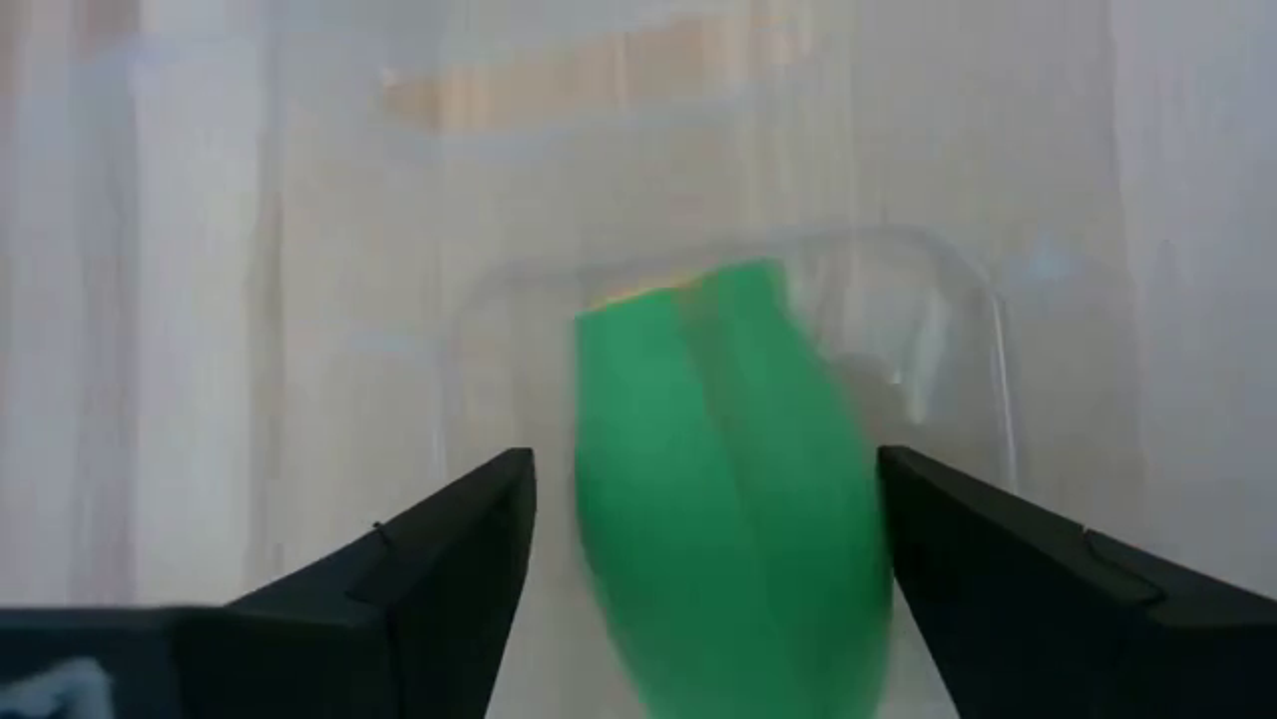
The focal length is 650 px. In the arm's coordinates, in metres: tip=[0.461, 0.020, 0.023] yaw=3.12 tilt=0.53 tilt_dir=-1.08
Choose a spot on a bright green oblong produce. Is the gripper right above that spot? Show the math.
Bright green oblong produce: at (729, 516)
Spot straight below the gripper: (704, 471)
Gap right in the picture ≈ 0.005 m
Gap up in the picture ≈ -0.007 m
Picture right, in the arm's axes = (cos(yaw), sin(yaw)) = (cos(3.12), sin(3.12)) = (-1.000, 0.022)
Picture up, in the arm's axes = (-sin(yaw), cos(yaw)) = (-0.022, -1.000)
Move = gap right × picture right + gap up × picture up = 0.005 × (-1.000, 0.022) + (-0.007) × (-0.022, -1.000) = (-0.005, 0.007) m
Target = tip + move = (0.461, 0.020) + (-0.005, 0.007) = (0.456, 0.027) m
Distance to move = √((-0.005)² + 0.007²) = 0.009 m
Lined up (within 0.02 m)? 0.009 < 0.02, so yes
